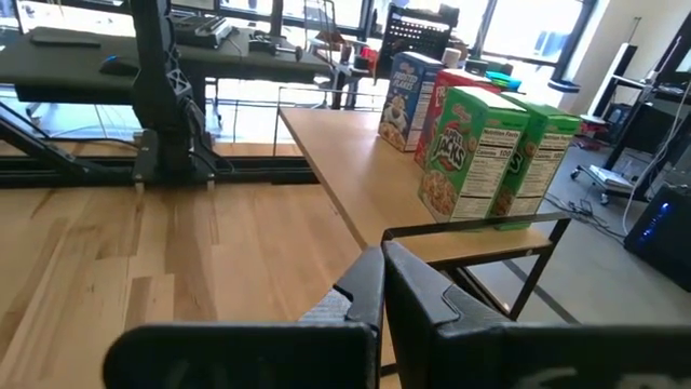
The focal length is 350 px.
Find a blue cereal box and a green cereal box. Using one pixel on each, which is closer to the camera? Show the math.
Blue cereal box: pixel (416, 69), depth ≈ 45.8 cm
Green cereal box: pixel (483, 122), depth ≈ 28.5 cm
Depths: 28.5 < 45.8
Closer to the camera: green cereal box
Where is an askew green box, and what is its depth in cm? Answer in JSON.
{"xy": [553, 125], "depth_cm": 30.1}
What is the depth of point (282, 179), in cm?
66.6
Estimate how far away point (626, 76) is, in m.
4.341
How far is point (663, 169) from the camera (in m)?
2.747
